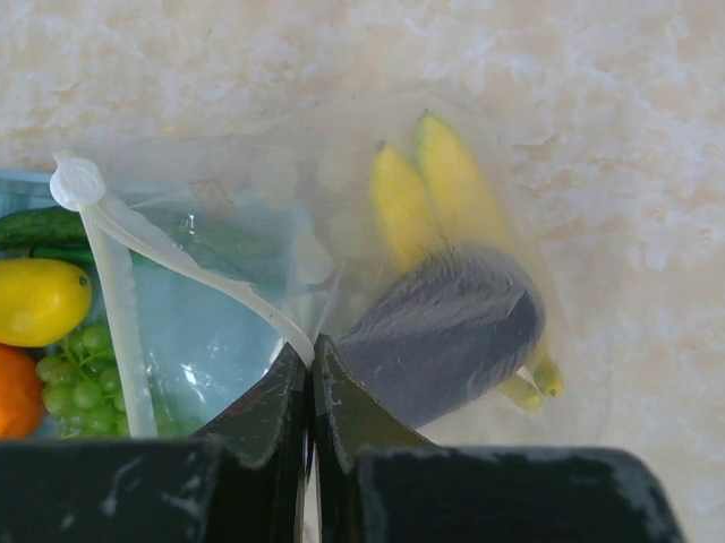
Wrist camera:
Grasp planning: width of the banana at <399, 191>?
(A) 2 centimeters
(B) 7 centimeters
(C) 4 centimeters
C
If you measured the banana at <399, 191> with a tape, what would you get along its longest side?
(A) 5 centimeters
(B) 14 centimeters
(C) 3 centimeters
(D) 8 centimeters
D
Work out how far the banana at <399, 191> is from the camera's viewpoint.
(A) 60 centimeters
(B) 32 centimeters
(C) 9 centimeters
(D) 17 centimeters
B
